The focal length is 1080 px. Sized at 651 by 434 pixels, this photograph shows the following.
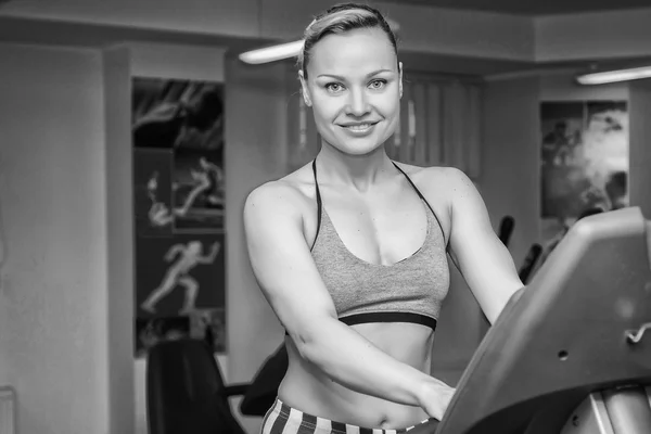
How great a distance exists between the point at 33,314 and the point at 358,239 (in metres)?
6.00

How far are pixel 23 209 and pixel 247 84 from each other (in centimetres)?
194

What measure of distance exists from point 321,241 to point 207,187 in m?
5.75

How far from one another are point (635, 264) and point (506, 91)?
347 inches

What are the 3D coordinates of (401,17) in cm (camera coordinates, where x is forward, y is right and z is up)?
(779, 55, 144)

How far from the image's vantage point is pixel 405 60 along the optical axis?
8.34m

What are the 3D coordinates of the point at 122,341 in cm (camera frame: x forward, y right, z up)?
(721, -136, -83)

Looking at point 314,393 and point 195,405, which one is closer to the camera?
point 314,393

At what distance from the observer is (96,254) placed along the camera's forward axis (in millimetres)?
7422

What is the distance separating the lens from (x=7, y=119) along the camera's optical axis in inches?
279

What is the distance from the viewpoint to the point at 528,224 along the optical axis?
9453 millimetres

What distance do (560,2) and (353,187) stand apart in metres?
6.72

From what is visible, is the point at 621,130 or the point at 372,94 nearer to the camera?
the point at 372,94

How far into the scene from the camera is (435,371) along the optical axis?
905 centimetres

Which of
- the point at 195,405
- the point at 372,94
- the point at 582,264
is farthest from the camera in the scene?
the point at 195,405

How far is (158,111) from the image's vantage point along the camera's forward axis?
276 inches

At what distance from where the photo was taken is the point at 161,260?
7.06 metres

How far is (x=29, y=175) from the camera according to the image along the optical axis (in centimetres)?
720

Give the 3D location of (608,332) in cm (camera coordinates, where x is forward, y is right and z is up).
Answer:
(90, 24, -10)

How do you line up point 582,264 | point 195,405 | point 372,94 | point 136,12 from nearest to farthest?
point 582,264 → point 372,94 → point 195,405 → point 136,12

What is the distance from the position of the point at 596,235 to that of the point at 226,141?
23.4ft

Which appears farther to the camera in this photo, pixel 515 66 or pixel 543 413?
pixel 515 66

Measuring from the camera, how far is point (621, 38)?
331 inches
